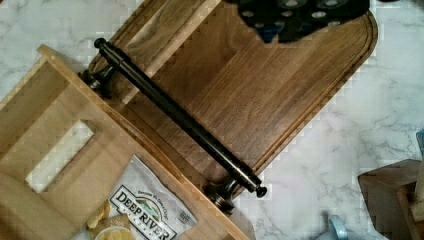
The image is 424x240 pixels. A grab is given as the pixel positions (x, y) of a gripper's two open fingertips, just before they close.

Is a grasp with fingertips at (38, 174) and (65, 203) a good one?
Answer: No

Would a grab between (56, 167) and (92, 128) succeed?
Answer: No

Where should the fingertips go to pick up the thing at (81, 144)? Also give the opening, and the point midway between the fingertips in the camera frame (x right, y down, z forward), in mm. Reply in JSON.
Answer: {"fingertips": [[54, 136], [82, 173]], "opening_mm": 70, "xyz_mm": [-222, 57, 463]}

